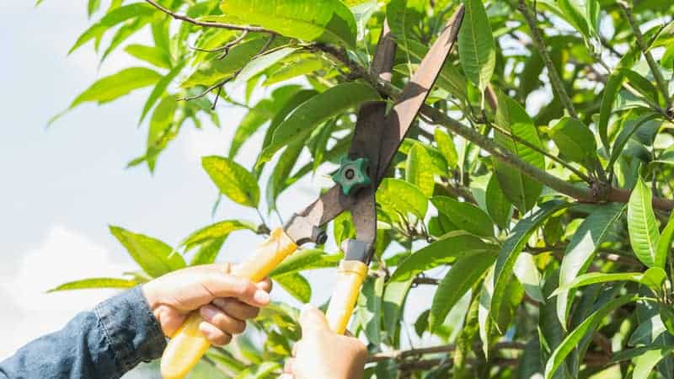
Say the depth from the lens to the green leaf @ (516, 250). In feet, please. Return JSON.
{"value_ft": 4.7}

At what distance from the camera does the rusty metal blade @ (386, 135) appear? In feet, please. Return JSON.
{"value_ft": 4.6}

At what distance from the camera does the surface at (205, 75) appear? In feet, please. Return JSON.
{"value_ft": 4.6}

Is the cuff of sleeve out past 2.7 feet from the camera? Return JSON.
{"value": true}

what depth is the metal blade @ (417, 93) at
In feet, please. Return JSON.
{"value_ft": 4.5}

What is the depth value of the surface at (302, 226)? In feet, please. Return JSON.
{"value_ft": 4.7}

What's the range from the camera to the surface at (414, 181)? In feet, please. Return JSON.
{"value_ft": 5.2}

